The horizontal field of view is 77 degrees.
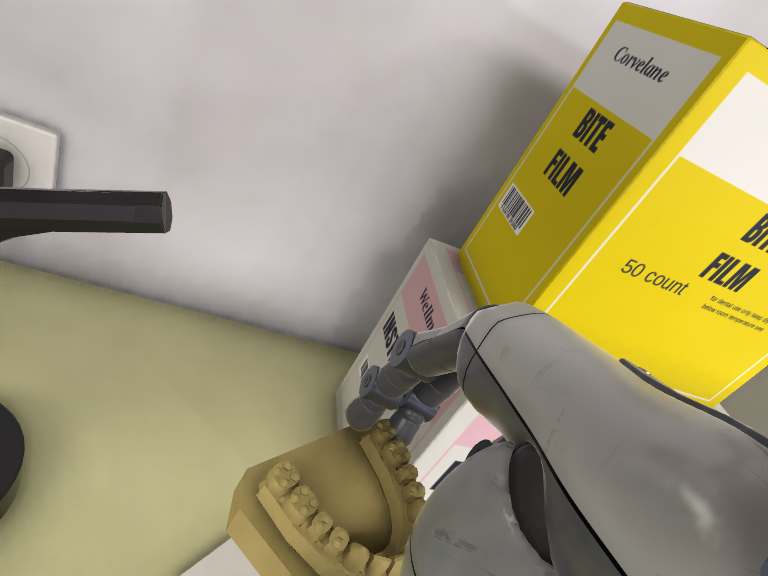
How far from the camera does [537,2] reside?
0.364 meters

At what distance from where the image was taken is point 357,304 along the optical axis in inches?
20.72

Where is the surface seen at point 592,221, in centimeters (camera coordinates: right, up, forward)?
(11.3, 3.6, 26.1)

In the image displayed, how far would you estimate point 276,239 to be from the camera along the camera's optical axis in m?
0.466

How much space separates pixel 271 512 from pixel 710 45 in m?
0.275

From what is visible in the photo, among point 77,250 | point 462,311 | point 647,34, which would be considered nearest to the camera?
point 647,34

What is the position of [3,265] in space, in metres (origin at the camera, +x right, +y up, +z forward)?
(-0.350, 0.021, 0.442)

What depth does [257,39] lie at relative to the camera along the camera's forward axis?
1.179 feet

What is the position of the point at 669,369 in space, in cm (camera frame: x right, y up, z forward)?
(20.2, -5.8, 34.0)

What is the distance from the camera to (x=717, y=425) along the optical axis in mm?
77

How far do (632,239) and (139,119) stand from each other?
1.214 feet

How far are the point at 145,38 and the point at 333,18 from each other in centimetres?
13.8

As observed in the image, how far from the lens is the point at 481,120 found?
1.363 ft

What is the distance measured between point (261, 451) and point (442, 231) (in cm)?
26.5

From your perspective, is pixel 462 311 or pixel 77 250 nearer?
pixel 462 311

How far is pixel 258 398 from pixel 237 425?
0.037 meters

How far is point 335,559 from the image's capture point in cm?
15.8

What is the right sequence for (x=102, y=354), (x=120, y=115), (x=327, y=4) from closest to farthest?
(x=327, y=4), (x=120, y=115), (x=102, y=354)

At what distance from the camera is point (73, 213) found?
0.186 meters

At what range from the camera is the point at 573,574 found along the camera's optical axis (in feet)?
0.244

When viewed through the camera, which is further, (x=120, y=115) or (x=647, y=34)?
(x=120, y=115)

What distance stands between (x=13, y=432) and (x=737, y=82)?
1.493ft

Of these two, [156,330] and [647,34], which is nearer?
[647,34]
